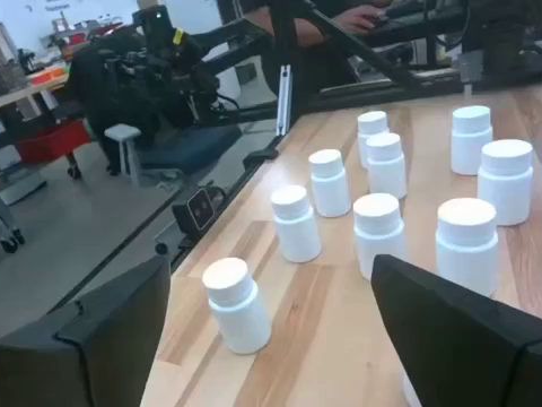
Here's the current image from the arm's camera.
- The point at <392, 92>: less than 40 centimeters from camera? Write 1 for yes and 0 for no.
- 0
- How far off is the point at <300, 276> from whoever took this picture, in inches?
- Its depth is about 14.1 inches.
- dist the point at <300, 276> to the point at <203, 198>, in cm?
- Approximately 17.7 centimeters.
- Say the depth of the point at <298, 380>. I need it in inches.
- Estimated at 10.4 inches.
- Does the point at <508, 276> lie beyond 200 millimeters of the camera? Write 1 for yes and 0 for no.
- 1
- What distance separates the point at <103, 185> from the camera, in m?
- 3.449 meters or so.
